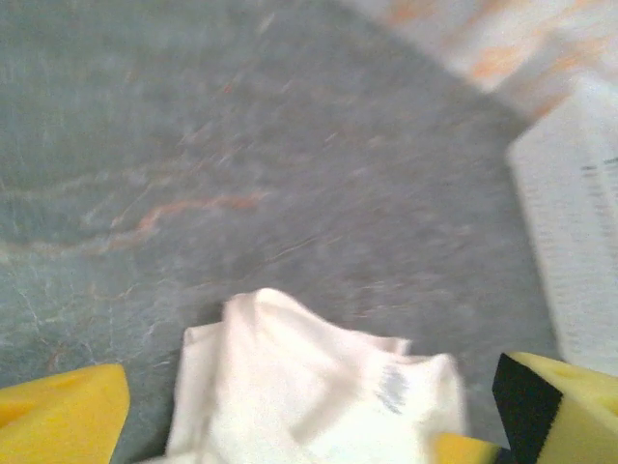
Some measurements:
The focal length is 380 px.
**Question:** Find the distance between pixel <92, 202> and the camera.
**Answer:** 211 mm

**Question:** Depth estimate for pixel <570, 181>, please.
**Answer:** 403 mm

**Question:** What is the distance between the camera and pixel <202, 304>?
**Answer:** 230 mm

**Question:** Roughly how far is pixel <570, 181> from pixel <75, 246> in the actual scene?
**Answer:** 459 mm

